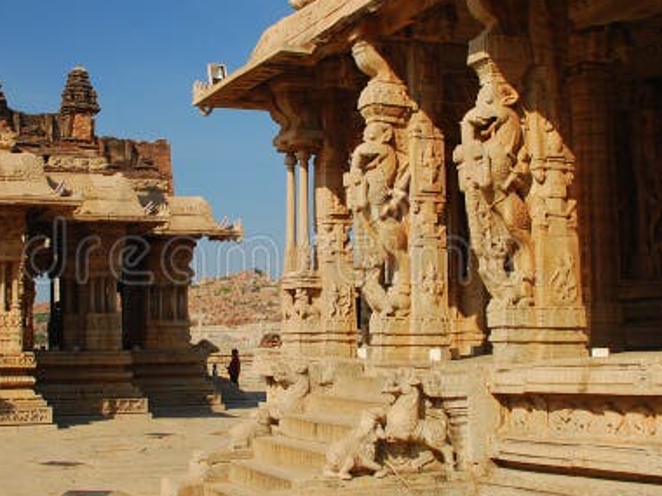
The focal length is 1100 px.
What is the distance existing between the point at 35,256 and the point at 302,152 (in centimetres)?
1303

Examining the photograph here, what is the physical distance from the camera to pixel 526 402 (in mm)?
7620

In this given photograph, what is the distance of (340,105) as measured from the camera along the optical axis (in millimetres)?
11584

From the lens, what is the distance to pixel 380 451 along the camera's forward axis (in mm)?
7707

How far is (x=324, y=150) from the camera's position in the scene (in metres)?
11.5

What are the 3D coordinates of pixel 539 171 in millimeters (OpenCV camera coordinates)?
(1517, -561, 8137)

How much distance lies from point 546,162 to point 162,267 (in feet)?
55.5

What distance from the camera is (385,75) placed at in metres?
9.68

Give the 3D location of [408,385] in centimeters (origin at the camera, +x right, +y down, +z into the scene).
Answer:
(54, 97, 780)

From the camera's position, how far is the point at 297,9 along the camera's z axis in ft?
39.7

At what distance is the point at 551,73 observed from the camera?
8289 mm

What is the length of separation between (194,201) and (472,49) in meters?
17.7

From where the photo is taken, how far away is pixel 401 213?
31.5ft

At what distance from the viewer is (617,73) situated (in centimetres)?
1174

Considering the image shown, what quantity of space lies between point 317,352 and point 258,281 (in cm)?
5391

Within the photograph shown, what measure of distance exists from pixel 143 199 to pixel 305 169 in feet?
44.3

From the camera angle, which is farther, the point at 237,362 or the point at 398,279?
the point at 237,362

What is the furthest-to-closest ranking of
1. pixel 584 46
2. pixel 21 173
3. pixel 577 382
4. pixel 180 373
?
pixel 180 373
pixel 21 173
pixel 584 46
pixel 577 382

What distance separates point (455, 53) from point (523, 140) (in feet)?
10.4

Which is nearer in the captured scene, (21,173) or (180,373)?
(21,173)

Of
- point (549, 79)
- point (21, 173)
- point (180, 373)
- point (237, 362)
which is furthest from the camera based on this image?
point (237, 362)

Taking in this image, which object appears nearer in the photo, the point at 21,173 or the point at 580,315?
the point at 580,315

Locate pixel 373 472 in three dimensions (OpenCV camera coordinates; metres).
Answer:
(0.29, 1.53, 7.58)
